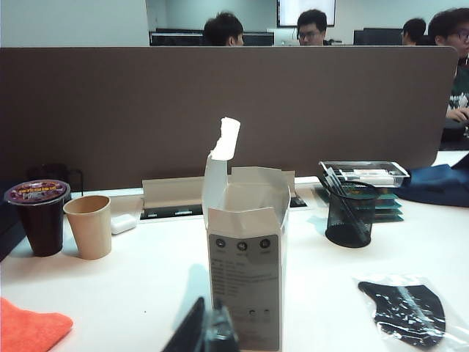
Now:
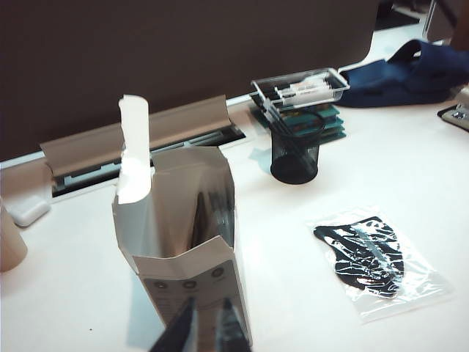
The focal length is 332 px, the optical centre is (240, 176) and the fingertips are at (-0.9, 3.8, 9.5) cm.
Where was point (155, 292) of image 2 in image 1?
[214, 251]
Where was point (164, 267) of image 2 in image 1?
[227, 221]
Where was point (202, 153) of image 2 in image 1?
[270, 175]
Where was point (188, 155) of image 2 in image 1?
[259, 174]
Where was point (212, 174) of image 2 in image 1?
[273, 194]
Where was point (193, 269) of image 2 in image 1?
[248, 231]
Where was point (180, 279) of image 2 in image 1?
[236, 237]
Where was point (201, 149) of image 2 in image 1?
[270, 170]
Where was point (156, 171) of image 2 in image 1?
[231, 180]
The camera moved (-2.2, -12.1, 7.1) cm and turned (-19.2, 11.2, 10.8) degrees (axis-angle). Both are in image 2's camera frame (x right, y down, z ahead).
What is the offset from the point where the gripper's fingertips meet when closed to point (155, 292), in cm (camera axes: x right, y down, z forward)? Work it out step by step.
Same point in image 1: (214, 251)
Lens distortion: small
With the camera's turn undone = (214, 251) rotated by (19.2, -11.2, -10.8) degrees = (152, 149)
Parallax in y = 149 - 292 = -143 px
Pixels from centre = 149 - 176 = -27 px
Depth = (focal length * move down - pixels from centre * move ahead) / parallax = (332 * (-12.1) - (-27) * 7.1) / (-143) = (-4017.2 - (-191.7)) / (-143) = -3825.5 / (-143) = 26.8 cm
Right of the camera = (x - centre x) * depth / focal length = (155 - 240) * 26.8 / 332 = -6.9 cm
Down from the camera = (y - centre y) * depth / focal length = (292 - 176) * 26.8 / 332 = 9.4 cm
Offset = (right, down, depth) - fingertips = (-6.9, 9.4, 26.8) - (-0.9, 3.8, 9.5) = (-6.0, 5.6, 17.3) cm
Would the fingertips close on that exact spot? no
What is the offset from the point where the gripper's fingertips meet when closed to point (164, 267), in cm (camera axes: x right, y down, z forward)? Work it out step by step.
Same point in image 1: (227, 221)
Lens distortion: small
With the camera's turn undone = (227, 221) rotated by (19.2, -11.2, -10.8) degrees = (158, 117)
Parallax in y = 117 - 267 = -150 px
Pixels from centre = 117 - 176 = -59 px
Depth = (focal length * move down - pixels from centre * move ahead) / parallax = (332 * (-12.1) - (-59) * 7.1) / (-150) = (-4017.2 - (-418.9)) / (-150) = -3598.3 / (-150) = 24.0 cm
Right of the camera = (x - centre x) * depth / focal length = (164 - 240) * 24.0 / 332 = -5.5 cm
Down from the camera = (y - centre y) * depth / focal length = (267 - 176) * 24.0 / 332 = 6.6 cm
Offset = (right, down, depth) - fingertips = (-5.5, 6.6, 24.0) - (-0.9, 3.8, 9.5) = (-4.6, 2.8, 14.5) cm
Would the fingertips close on that exact spot? no
